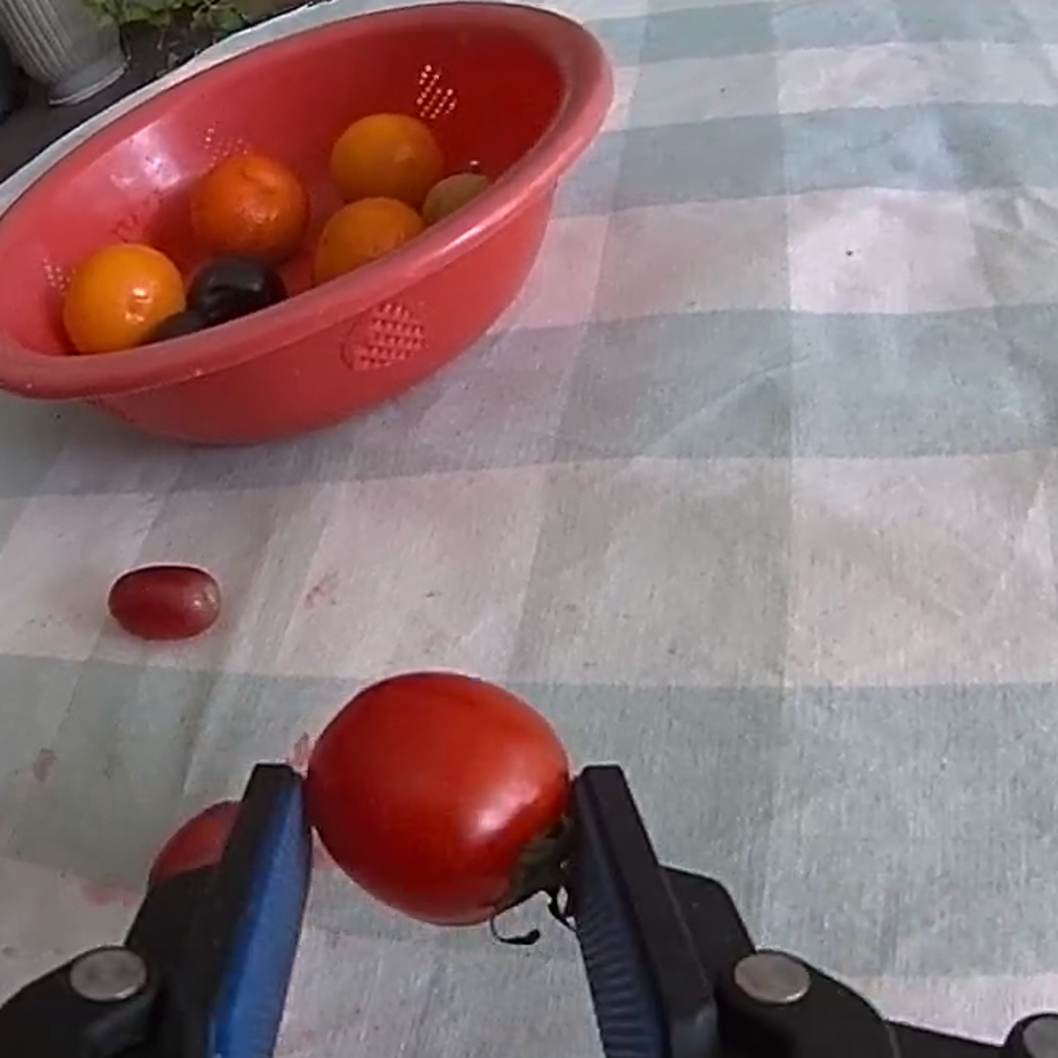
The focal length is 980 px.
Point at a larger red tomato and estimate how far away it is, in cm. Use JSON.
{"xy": [433, 781], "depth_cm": 11.2}
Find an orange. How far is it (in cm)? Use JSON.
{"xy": [123, 291], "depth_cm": 26.7}
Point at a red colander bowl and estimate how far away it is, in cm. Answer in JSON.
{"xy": [513, 90], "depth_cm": 27.5}
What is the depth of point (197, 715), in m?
0.210
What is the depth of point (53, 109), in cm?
218.0
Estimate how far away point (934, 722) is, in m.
0.155
